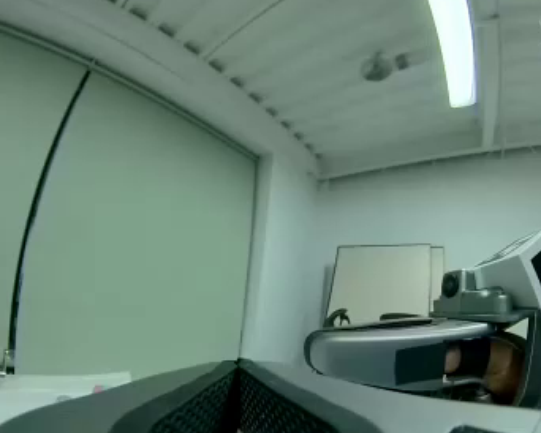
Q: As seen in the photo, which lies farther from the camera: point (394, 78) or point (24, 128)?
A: point (394, 78)
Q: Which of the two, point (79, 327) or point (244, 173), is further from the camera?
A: point (244, 173)
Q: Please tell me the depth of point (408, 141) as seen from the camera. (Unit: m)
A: 2.42 meters
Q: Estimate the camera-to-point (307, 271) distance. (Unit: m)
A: 2.74 meters
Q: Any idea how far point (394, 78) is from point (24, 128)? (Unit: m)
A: 2.57 meters
